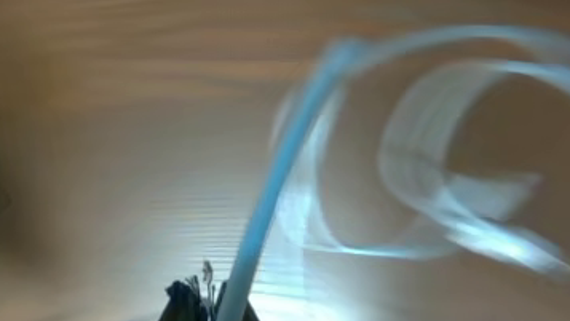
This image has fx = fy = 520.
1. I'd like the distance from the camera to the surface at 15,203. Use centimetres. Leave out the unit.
42.5
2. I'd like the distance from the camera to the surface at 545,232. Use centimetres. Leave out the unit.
39.0
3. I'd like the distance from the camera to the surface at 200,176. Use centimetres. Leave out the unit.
40.5
